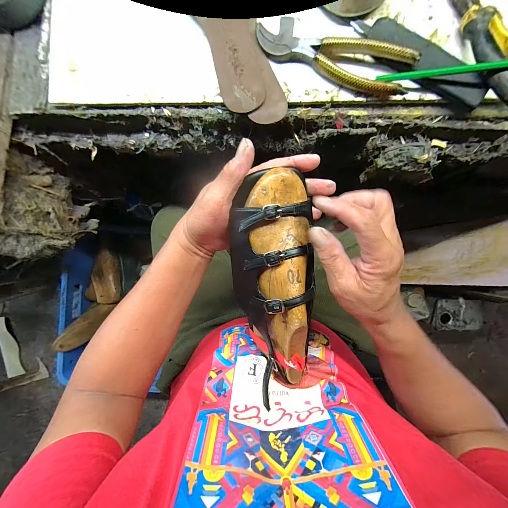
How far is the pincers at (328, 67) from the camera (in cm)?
28.5
